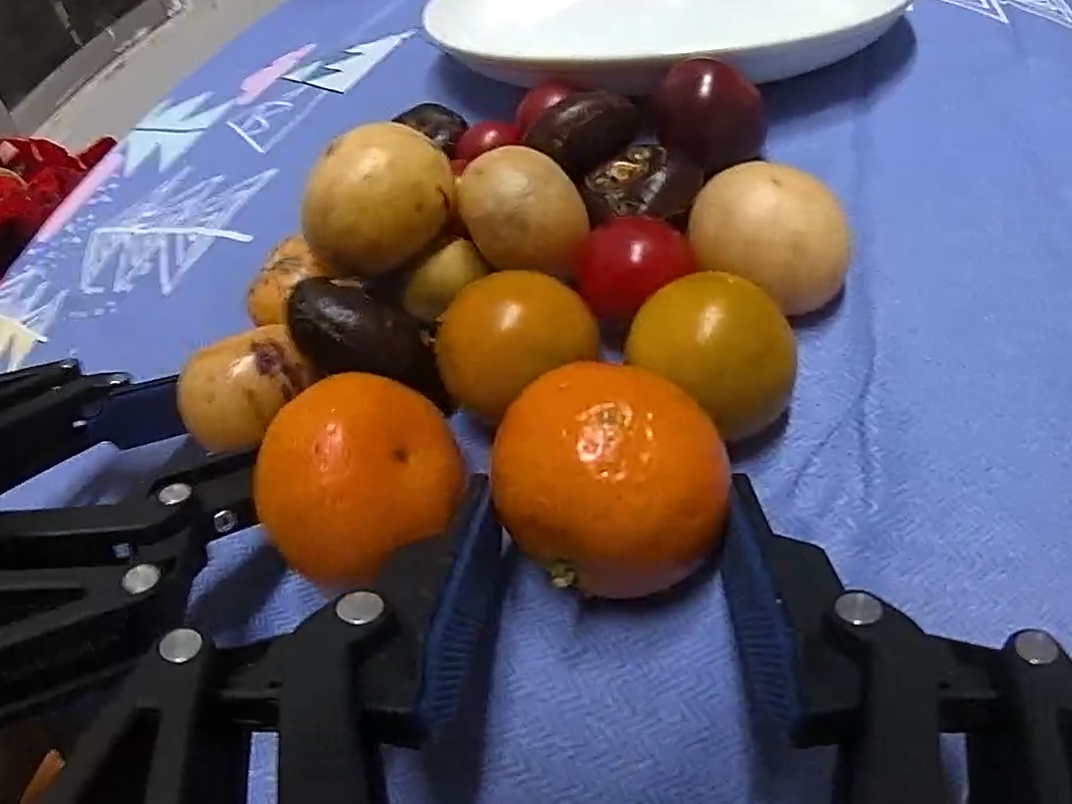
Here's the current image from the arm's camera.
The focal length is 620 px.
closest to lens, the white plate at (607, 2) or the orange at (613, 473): The orange
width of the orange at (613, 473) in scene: 4 centimeters
